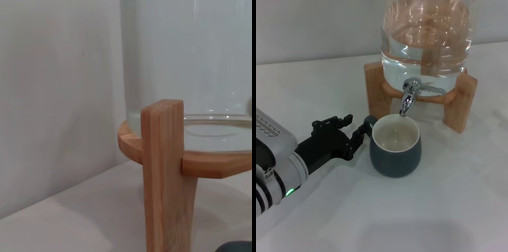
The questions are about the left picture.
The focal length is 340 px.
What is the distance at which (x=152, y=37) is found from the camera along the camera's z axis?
0.830 feet

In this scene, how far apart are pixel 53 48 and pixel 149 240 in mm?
258

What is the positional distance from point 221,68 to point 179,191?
3.65 inches

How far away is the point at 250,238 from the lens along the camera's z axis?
1.044ft

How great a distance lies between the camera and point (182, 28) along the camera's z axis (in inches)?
9.62

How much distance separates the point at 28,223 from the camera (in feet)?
1.166

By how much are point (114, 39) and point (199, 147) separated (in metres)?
0.271

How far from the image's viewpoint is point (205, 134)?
0.267 meters

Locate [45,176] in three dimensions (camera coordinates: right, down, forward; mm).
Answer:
(-101, 63, 421)

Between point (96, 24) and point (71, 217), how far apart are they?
0.245 metres

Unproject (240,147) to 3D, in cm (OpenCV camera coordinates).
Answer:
(8.1, 1.5, 24.4)

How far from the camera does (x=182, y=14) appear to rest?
9.52 inches

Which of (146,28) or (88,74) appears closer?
(146,28)

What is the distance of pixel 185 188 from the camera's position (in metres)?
0.244

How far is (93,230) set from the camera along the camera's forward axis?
34.1 centimetres

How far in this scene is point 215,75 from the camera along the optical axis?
0.819 feet

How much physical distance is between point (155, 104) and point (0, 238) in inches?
8.66

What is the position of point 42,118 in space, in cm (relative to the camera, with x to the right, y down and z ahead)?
(-10.0, -0.9, 40.4)

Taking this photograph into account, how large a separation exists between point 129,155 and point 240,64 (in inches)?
4.13

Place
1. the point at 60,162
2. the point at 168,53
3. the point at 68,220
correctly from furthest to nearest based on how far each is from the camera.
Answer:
the point at 60,162, the point at 68,220, the point at 168,53

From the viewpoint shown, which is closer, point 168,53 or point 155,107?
point 155,107

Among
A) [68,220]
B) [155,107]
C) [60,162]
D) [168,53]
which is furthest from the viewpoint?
[60,162]

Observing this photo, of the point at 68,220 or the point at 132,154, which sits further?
the point at 68,220
